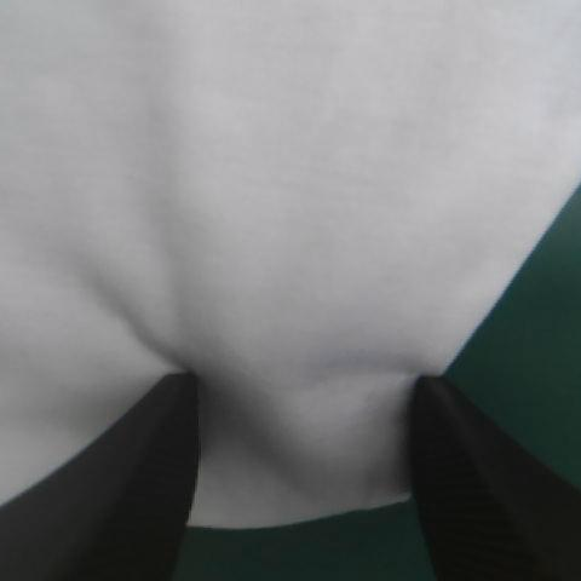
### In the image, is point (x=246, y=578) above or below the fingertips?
below

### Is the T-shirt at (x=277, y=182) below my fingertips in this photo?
no

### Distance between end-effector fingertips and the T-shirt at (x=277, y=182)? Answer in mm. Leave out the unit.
52

